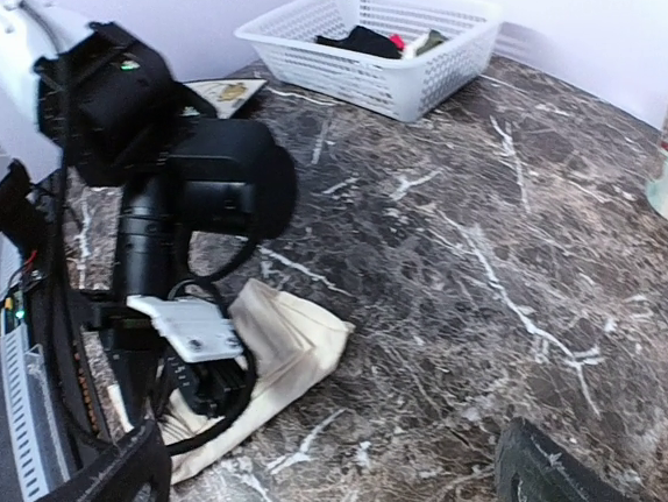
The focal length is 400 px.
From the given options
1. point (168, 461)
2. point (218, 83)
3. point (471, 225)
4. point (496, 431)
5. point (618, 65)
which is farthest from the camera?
point (218, 83)

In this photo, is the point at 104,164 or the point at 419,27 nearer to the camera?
the point at 104,164

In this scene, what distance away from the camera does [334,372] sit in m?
0.29

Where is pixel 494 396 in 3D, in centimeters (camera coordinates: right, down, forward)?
(11.3, 10.2, 25.2)

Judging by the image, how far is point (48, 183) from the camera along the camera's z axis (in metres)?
0.59

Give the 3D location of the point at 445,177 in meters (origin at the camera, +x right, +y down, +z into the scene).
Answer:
(0.115, -0.076, 0.397)

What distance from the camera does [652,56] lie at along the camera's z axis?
1.205ft

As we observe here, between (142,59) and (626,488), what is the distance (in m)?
0.41

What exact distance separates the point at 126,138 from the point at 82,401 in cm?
25.9

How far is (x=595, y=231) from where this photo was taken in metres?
0.32

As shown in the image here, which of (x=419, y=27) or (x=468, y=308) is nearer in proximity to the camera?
(x=468, y=308)

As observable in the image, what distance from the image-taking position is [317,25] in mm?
622

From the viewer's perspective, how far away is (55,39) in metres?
0.17

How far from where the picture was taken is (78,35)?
0.584 feet

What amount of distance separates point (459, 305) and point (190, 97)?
25.2 cm

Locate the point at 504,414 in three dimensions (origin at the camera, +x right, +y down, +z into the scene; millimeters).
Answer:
(118, 112, 243)

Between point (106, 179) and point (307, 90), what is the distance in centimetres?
43.1

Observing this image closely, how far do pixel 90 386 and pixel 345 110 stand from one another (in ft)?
1.47

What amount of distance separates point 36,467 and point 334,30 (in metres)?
0.76

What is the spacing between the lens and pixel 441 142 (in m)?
0.43

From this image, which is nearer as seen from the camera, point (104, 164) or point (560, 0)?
point (104, 164)

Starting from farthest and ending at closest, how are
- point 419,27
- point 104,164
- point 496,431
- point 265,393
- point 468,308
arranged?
point 419,27 > point 468,308 > point 265,393 > point 496,431 > point 104,164

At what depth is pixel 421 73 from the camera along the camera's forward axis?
1.264 ft
